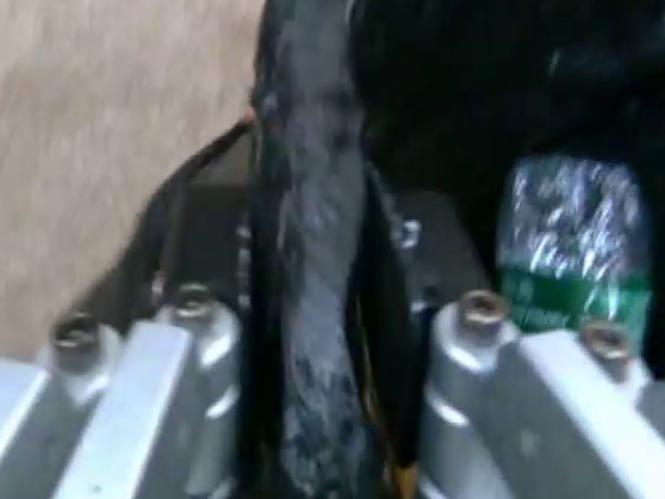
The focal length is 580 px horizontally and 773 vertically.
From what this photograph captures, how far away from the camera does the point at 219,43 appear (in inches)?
16.53

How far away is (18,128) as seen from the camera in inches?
13.38

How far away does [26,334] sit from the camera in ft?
1.032

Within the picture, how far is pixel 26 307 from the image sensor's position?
1.044 feet

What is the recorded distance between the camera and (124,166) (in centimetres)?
36.4

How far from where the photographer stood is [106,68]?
37.5 centimetres

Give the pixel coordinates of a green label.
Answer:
(572, 297)

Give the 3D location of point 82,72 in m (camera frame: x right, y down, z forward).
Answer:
(-0.168, -0.089, 0.367)

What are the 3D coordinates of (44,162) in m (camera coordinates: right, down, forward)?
(-0.180, -0.040, 0.342)

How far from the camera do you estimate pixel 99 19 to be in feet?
1.253

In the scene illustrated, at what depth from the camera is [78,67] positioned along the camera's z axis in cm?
36.7
